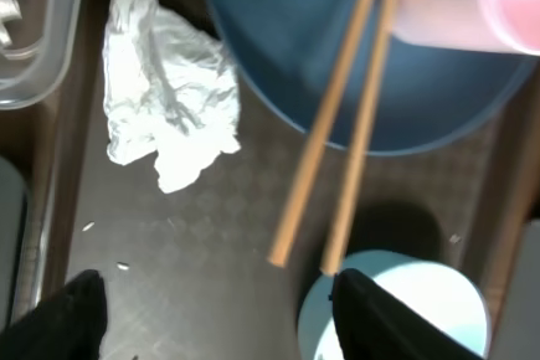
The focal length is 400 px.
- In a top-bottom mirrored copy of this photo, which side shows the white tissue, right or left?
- left
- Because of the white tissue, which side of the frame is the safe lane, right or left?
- right
